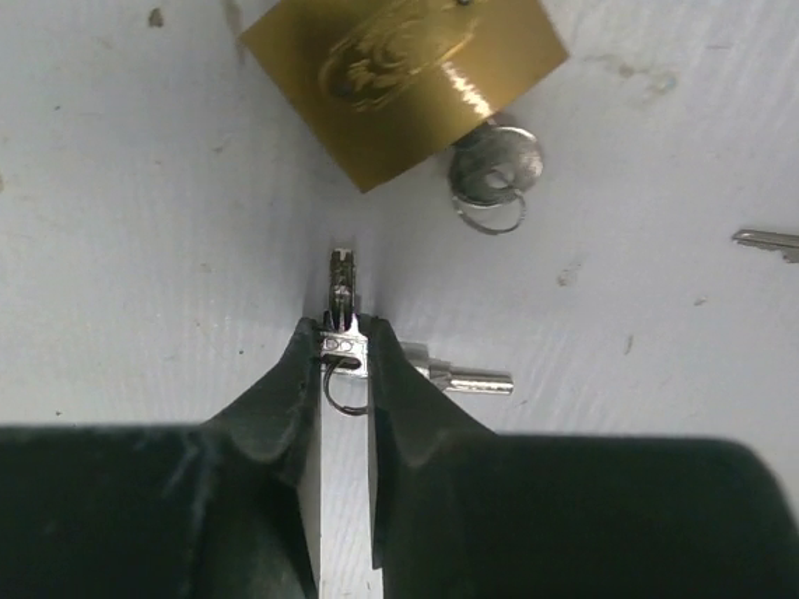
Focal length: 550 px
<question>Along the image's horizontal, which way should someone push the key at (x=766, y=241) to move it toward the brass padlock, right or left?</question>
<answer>left</answer>
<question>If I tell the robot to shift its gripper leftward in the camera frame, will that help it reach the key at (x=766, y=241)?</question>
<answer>no</answer>
